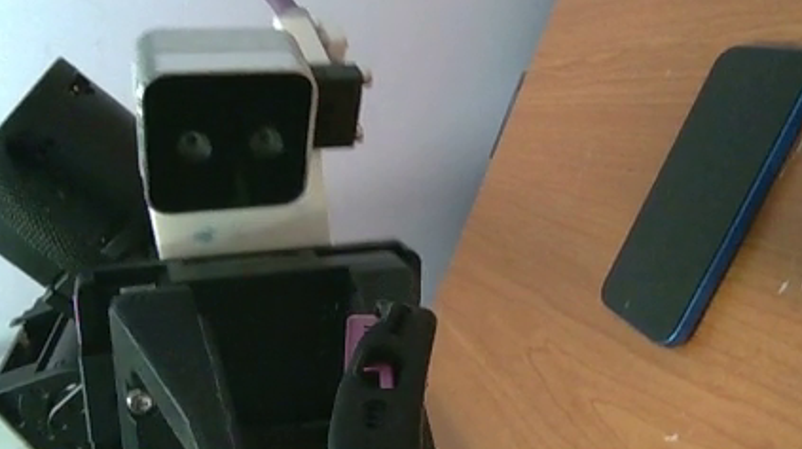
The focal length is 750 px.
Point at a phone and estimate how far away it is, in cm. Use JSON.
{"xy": [730, 146], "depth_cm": 34.4}
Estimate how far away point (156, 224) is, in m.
0.203
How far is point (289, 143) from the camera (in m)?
0.194
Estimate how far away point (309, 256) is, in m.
0.212
